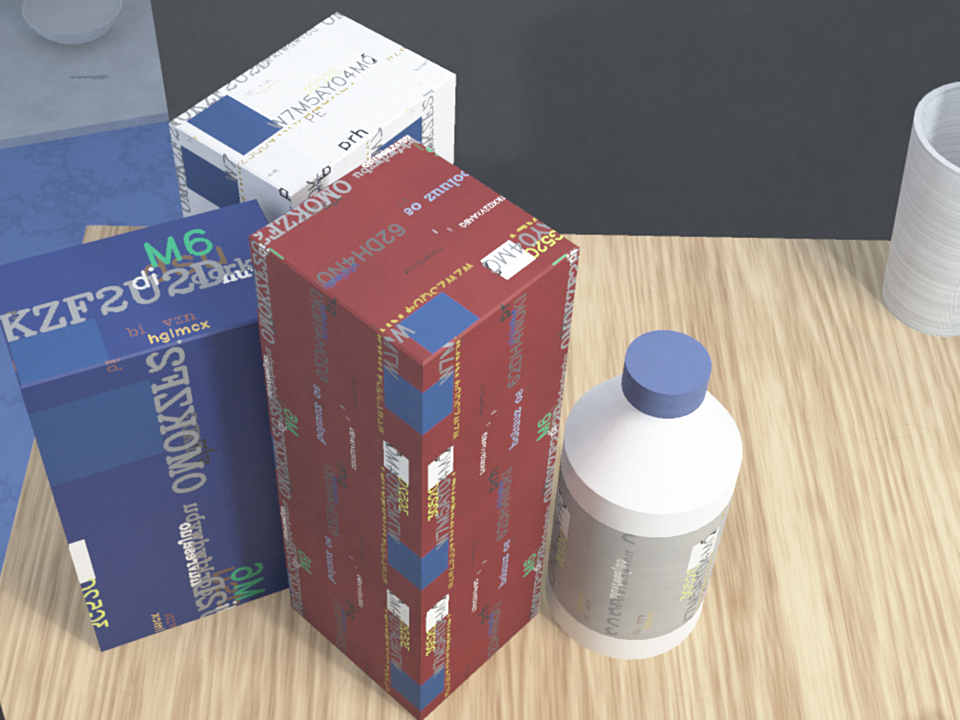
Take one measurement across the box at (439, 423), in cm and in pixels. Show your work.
True size ≈ 10.3 cm
Opposite edges: (272, 443), (560, 410)
Apparent size = √((560 - 272)² + (443 - 410)²) = 290 px
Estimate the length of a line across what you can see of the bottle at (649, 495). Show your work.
True size ≈ 6.3 cm
Opposite edges: (559, 472), (726, 515)
Apparent size = √((726 - 559)² + (515 - 472)²) = 172 px
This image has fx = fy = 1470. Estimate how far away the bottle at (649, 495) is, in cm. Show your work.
Distance = focal length · true size / apparent size = 1470 · 6.3 / 172 = 53.8 cm
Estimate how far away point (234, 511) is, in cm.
55.8
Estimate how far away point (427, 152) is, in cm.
47.6
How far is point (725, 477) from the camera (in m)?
0.528
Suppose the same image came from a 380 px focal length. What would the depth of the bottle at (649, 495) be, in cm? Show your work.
Distance = focal length · true size / apparent size = 380 · 6.3 / 172 = 13.9 cm
